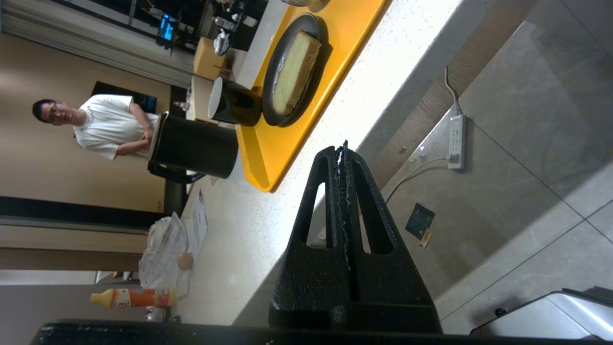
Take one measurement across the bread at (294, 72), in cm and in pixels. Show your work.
True size ≈ 13.4 cm
Opposite edges: (278, 113), (310, 36)
Apparent size = √((310 − 278)² + (113 − 36)²) = 83 px
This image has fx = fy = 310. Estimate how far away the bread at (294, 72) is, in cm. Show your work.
Depth = focal length × true size ÷ apparent size = 310 × 13.4 ÷ 83 = 50.0 cm
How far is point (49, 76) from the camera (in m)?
3.483
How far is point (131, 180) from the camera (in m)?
3.211
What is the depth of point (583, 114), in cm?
87.2
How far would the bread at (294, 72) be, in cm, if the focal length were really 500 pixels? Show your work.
Depth = focal length × true size ÷ apparent size = 500 × 13.4 ÷ 83 = 80.7 cm
